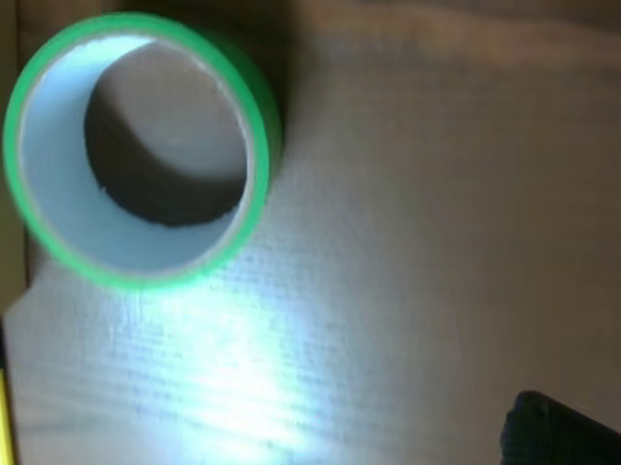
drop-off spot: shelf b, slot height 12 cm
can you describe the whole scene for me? a roll of green tape with a pale inner core is at the upper left of a brownish, wood-look surface. there's a bright patch of reflected light below it, and most of the right side is empty. a dark shape pokes in at the bottom right, and bits of tan and yellow things show along the left edge.
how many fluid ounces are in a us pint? 16 fluid ounces
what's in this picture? a roll of green tape sitting on a brownish wood-look surface with a bright glare near it.
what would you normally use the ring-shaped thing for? sticking or sealing things
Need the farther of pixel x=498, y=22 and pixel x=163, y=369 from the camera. pixel x=163, y=369
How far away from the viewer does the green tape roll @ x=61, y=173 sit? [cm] 19.8
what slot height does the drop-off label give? the label gives a slot height of 12 cm.
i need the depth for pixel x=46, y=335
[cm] 24.7
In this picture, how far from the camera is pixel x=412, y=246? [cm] 22.8
